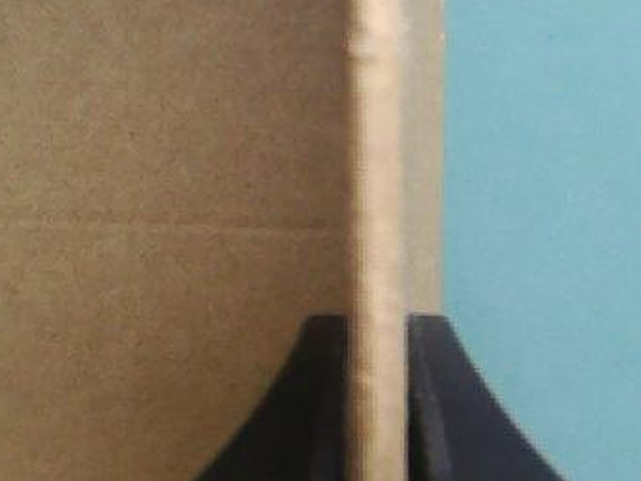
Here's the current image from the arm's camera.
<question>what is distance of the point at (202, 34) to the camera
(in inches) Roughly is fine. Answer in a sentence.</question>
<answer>The camera is separated from the point at (202, 34) by 7 in.</answer>
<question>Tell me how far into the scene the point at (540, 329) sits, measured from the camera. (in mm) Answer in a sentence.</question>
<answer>In this image, the depth of the point at (540, 329) is roughly 364 mm.</answer>
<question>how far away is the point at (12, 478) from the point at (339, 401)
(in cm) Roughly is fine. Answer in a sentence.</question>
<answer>The estimated distance from the point at (12, 478) to the point at (339, 401) is 11 cm.</answer>
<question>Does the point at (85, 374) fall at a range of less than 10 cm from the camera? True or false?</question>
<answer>False</answer>
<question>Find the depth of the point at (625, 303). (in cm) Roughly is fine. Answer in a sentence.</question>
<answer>The estimated depth of the point at (625, 303) from the camera is 36 cm.</answer>
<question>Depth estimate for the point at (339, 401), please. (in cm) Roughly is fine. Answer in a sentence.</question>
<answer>The estimated depth of the point at (339, 401) from the camera is 10 cm.</answer>
